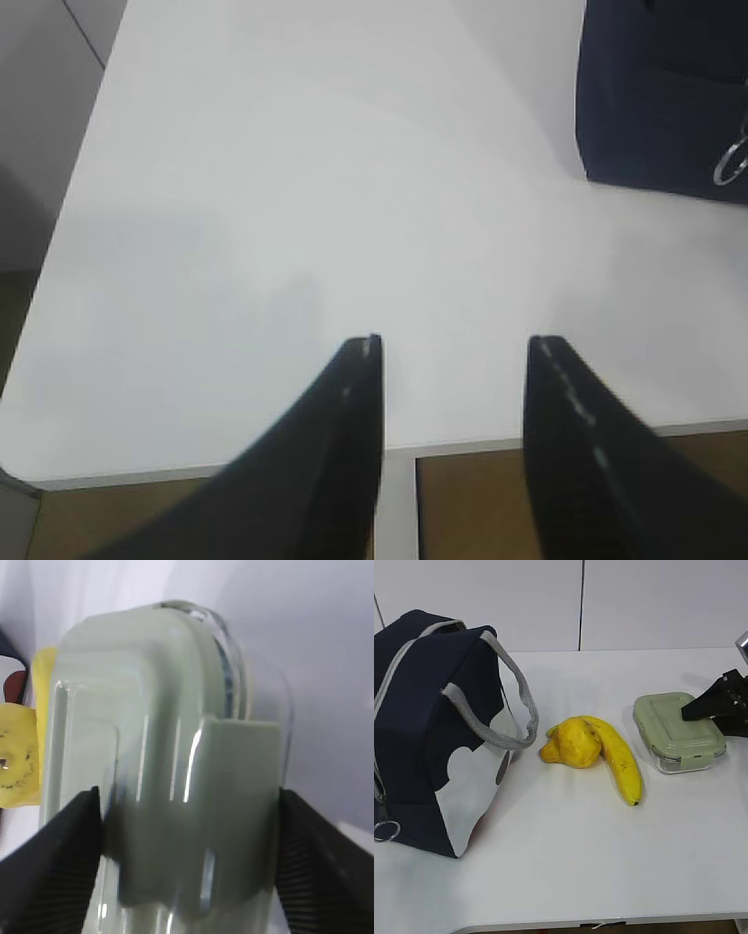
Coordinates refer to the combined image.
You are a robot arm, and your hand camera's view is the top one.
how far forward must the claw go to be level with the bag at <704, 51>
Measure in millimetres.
Roughly 227 mm.
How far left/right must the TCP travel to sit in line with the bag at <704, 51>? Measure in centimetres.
Approximately 12.0 cm right.
